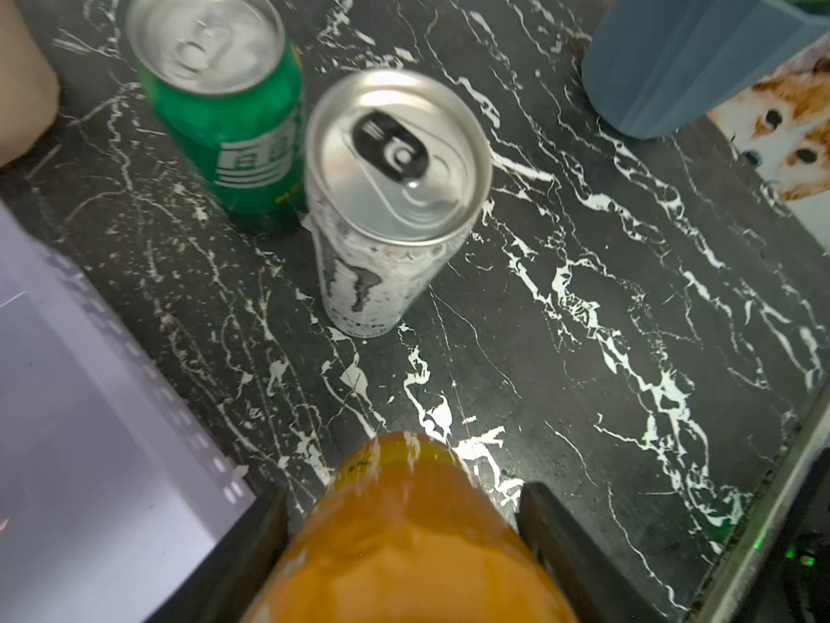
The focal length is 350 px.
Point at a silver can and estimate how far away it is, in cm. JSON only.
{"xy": [397, 146], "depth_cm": 10.2}
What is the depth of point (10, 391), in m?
0.185
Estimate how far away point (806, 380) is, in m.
0.293
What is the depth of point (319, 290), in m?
0.230
